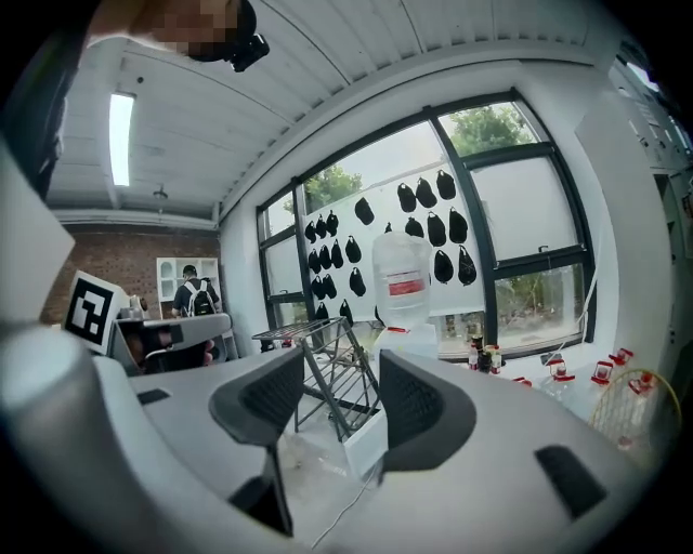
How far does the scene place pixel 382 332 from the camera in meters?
0.807

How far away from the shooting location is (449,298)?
1110mm

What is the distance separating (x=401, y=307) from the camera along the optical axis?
72.1 cm

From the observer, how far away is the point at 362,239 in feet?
4.801

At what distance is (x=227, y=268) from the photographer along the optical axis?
2430 mm

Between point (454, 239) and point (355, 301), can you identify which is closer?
point (454, 239)

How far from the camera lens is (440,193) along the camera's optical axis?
1079 mm

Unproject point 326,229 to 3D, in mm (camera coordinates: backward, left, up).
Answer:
(-1664, 212, 452)

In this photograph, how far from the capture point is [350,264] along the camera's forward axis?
5.091 ft

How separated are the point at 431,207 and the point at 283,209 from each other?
1.832 metres

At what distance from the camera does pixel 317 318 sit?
178.2cm

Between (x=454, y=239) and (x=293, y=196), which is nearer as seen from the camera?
(x=454, y=239)

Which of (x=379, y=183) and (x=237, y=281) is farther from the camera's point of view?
(x=237, y=281)

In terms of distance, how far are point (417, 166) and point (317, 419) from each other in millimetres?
2257

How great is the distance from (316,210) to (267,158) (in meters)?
0.861

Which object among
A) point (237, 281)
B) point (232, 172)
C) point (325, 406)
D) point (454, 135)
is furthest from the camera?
point (237, 281)

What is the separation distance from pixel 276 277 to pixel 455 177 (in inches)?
88.95

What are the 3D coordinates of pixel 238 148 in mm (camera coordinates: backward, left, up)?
(-1398, 1237, 1427)

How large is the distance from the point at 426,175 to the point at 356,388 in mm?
1932

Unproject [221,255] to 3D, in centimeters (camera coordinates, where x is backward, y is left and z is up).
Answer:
(-259.9, 233.0, 32.1)

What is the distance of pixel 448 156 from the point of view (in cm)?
95.7

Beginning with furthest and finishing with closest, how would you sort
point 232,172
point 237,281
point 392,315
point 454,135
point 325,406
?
point 237,281 > point 232,172 > point 325,406 > point 454,135 > point 392,315

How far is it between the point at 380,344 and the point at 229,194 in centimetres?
298.3
